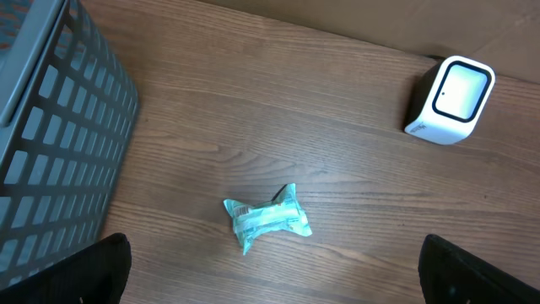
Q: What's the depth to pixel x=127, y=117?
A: 0.414 m
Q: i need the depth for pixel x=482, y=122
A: 0.503 m
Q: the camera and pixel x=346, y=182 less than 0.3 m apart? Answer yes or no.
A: No
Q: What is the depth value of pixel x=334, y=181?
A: 0.466 m
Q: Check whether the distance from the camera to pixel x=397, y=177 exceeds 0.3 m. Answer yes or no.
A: Yes
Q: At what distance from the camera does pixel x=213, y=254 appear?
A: 0.435 m
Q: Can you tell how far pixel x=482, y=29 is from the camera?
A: 0.427 m
